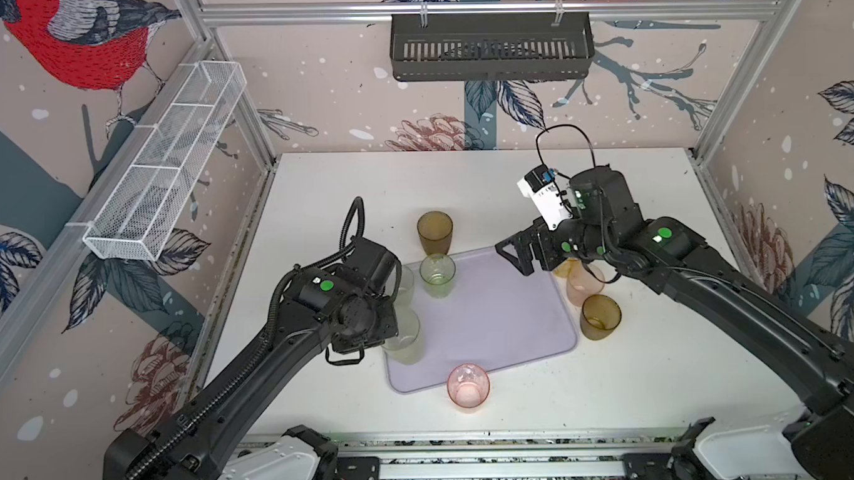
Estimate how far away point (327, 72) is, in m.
1.076
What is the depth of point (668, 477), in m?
0.740
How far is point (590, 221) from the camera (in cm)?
59.2
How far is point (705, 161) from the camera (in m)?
1.254
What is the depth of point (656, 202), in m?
1.130
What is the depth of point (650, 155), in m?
1.218
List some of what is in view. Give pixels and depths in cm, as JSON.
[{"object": "pink clear glass", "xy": [468, 387], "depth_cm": 83.8}, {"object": "brown textured short glass", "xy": [600, 315], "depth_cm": 89.9}, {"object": "white wire mesh shelf", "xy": [138, 216], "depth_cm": 71.5}]
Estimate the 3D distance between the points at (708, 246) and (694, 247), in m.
0.016
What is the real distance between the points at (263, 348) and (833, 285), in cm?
94.4
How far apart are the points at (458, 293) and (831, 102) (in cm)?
78.0
